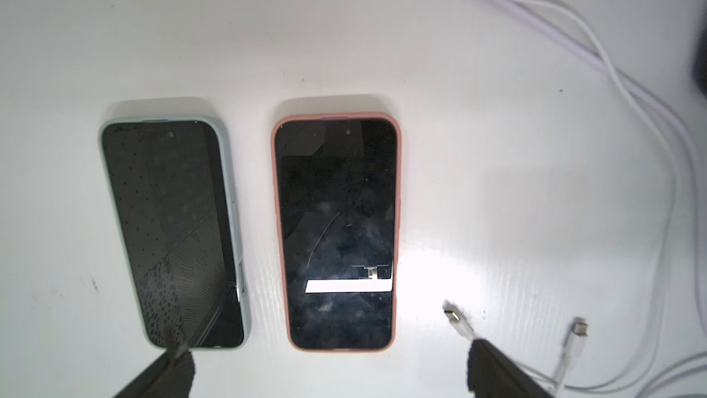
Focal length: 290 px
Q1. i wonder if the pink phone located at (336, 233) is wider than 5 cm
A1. Yep

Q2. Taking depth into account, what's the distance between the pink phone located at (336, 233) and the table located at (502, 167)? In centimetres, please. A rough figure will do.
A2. 10 cm

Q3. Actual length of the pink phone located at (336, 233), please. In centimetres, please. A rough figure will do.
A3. 14 cm

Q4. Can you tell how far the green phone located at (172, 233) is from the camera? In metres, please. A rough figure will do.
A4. 0.18 m

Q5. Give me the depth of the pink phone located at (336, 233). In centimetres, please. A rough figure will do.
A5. 17 cm

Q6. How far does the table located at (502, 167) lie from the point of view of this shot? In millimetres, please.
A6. 155 mm

